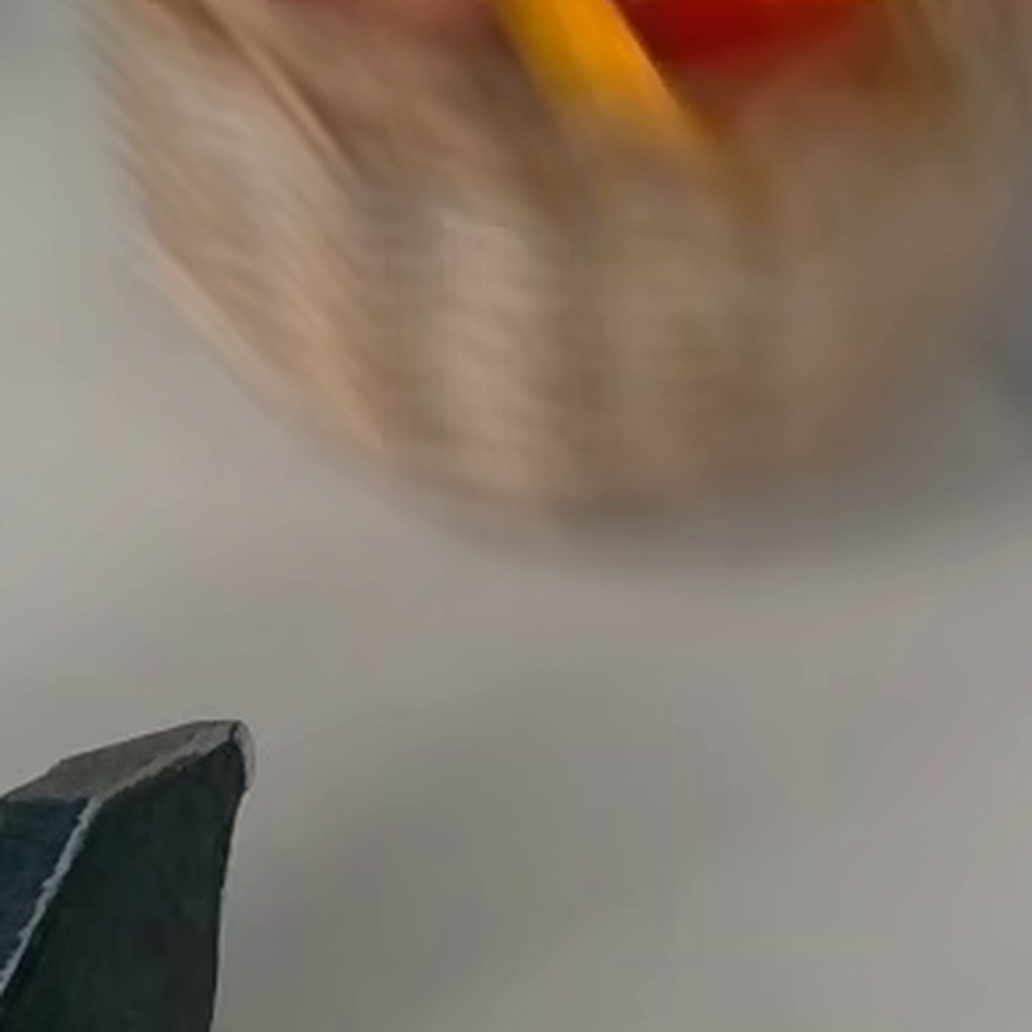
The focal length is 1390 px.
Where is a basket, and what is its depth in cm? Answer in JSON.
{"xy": [540, 313], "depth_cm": 23.1}
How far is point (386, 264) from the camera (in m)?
0.230
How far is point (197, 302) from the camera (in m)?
0.284
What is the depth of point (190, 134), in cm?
23.7
